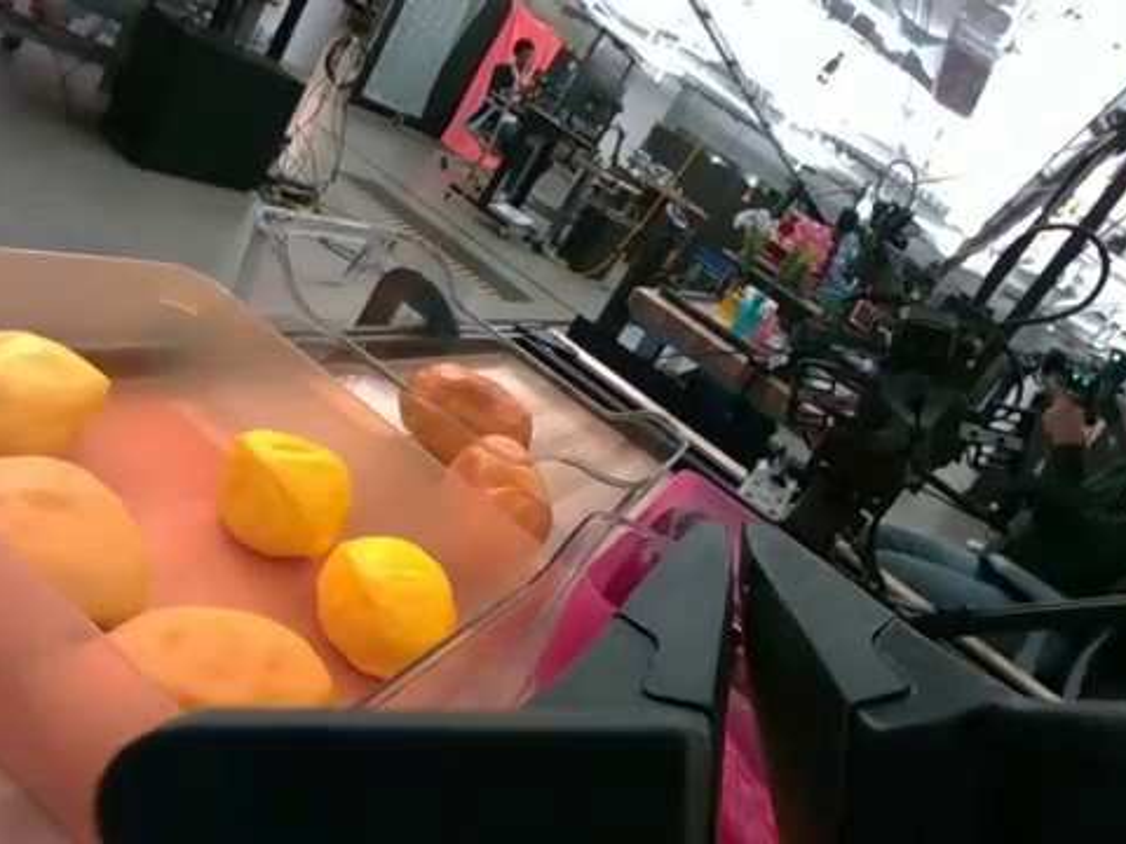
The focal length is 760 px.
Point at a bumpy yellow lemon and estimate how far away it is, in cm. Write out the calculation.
Location: (388, 608)
Opposite edges: (336, 643), (429, 557)
Apparent span = sqrt((429 - 336)**2 + (643 - 557)**2) = 127 px
Actual span ~ 4.9 cm
Depth = focal length * actual span / apparent span = 760 * 4.9 / 127 = 29.3 cm
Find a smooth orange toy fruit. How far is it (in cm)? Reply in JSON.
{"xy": [38, 495], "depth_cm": 23.1}
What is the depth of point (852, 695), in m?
0.061
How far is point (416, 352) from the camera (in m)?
0.646
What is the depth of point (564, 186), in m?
5.489
